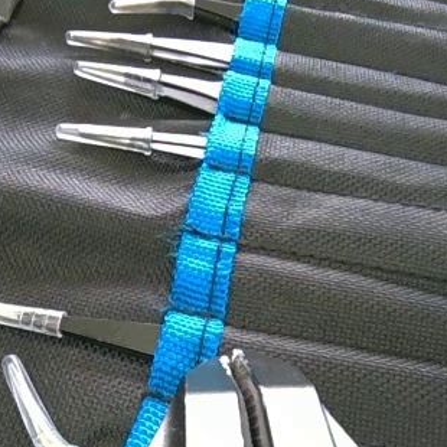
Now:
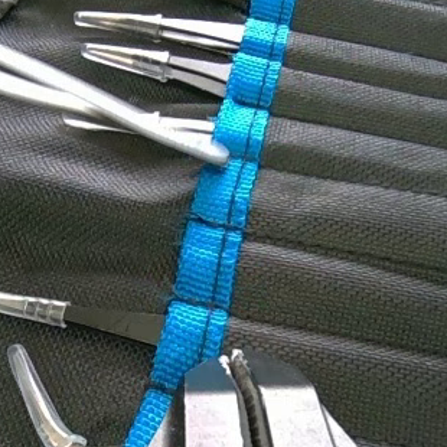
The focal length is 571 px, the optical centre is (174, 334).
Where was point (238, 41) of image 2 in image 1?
[228, 60]
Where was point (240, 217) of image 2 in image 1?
[234, 228]
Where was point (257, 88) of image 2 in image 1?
[247, 105]
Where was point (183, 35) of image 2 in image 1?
[174, 54]
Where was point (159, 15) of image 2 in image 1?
[149, 34]
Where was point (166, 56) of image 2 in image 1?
[157, 74]
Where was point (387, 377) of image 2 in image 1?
[382, 384]
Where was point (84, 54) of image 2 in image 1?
[76, 71]
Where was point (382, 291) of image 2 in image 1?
[375, 300]
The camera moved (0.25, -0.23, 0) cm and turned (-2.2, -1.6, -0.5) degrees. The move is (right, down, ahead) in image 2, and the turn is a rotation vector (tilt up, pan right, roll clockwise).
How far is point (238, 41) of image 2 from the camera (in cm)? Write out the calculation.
In image 1: (228, 60)
Lens distortion: too large to triangulate
Estimated depth ≈ 16.0 cm
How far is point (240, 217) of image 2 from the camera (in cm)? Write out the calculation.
In image 1: (234, 228)
Lens distortion: small
With the camera's turn undone = (234, 228) rotated by (2.2, 1.6, 0.5) degrees = (252, 205)
Parallax in x = 252 - 240 = 12 px
Pixels from centre = 252 - 174 = 78 px
Depth = (focal length × move right - pixels from centre × move ahead) / parallax = (571 × 0.25 - 78 × 0) / 12 = (142.75 - 0) / 12 = 142.75 / 12 = 11.9 cm
